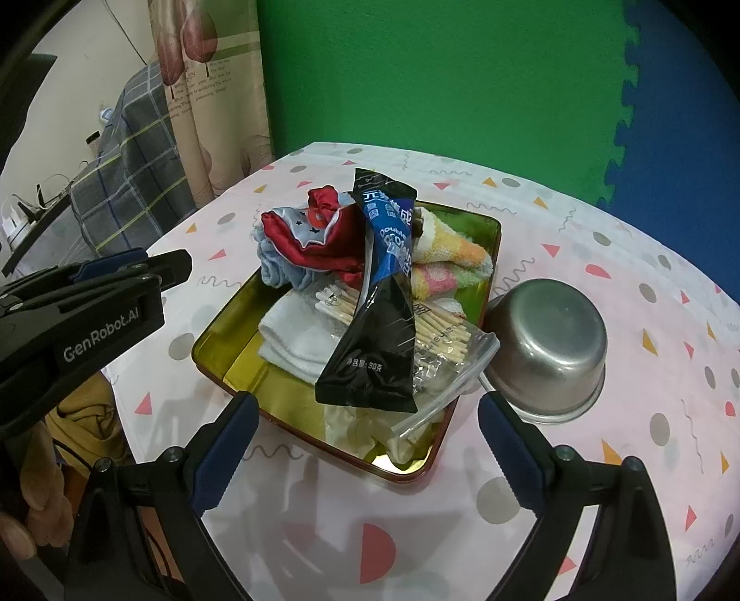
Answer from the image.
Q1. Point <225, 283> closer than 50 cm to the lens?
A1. yes

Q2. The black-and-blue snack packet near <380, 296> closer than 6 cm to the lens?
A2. no

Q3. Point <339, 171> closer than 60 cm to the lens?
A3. yes

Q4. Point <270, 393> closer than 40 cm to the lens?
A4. yes

